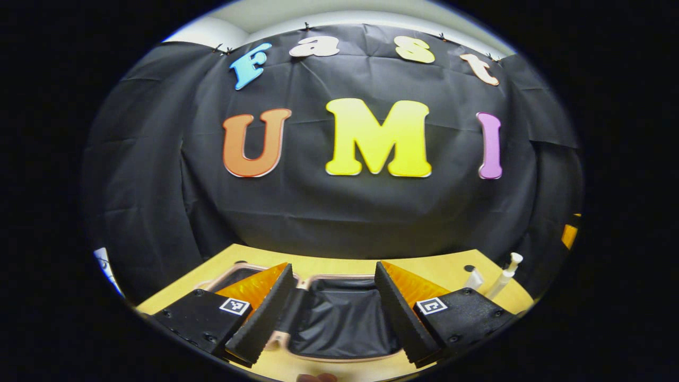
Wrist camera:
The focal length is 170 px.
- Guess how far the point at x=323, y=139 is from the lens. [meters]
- Approx. 0.508 meters
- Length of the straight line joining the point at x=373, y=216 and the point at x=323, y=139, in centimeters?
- Approx. 32.0 centimeters
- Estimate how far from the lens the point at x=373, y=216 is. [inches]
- Approx. 20.6 inches
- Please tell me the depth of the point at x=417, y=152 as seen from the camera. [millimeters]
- Approx. 472 millimeters
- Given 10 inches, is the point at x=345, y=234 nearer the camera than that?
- No
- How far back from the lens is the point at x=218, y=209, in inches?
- Approx. 23.1 inches
